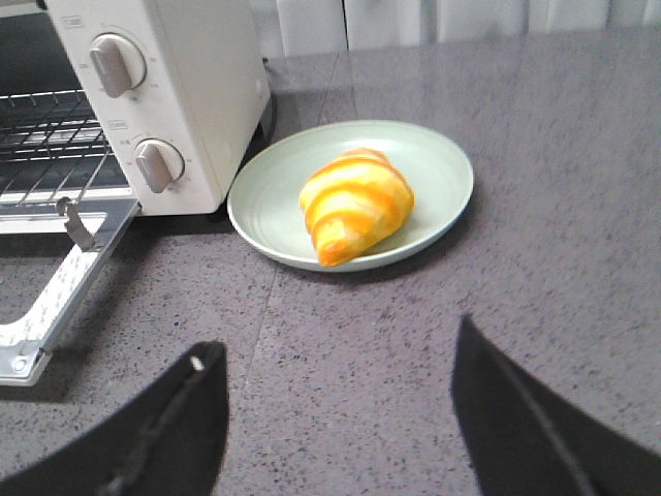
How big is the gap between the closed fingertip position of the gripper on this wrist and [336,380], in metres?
0.190

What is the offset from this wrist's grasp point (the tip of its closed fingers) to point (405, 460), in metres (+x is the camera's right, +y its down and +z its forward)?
(0.036, 0.081, 0.142)

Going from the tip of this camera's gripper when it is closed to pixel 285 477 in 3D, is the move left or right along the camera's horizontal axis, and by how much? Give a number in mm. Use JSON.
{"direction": "left", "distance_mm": 24}

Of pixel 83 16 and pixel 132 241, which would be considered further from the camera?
pixel 132 241

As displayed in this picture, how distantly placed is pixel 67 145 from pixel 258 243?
246 mm

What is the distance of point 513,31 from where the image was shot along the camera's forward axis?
66.2cm

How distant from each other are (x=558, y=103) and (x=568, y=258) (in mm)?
227

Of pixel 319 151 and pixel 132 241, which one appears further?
pixel 319 151

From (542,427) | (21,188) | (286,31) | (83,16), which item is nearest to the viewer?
(542,427)

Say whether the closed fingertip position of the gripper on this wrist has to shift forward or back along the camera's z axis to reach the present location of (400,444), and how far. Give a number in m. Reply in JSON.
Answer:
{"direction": "forward", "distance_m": 0.148}

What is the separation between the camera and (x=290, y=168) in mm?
461

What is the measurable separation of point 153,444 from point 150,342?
28.5cm

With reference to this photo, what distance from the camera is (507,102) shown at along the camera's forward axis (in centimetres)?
52.4

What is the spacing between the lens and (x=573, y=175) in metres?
0.416

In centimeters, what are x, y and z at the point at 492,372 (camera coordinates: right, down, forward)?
(3.0, 2.5, 9.3)

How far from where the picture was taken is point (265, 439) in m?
0.278

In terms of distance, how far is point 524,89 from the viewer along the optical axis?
541 millimetres

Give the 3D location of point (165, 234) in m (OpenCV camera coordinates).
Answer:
(-0.137, -0.002, 0.432)

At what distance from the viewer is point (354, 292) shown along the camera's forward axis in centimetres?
35.0

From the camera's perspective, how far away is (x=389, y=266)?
0.366 meters

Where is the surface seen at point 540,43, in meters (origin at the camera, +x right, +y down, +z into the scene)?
(0.260, -0.234, 0.624)

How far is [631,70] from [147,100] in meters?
0.488

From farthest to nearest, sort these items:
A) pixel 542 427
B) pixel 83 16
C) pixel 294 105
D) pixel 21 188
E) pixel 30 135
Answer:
pixel 294 105, pixel 30 135, pixel 21 188, pixel 83 16, pixel 542 427

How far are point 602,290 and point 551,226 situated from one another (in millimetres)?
66

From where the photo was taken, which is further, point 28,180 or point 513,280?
point 28,180

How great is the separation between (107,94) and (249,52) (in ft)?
0.617

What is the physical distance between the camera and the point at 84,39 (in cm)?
31.6
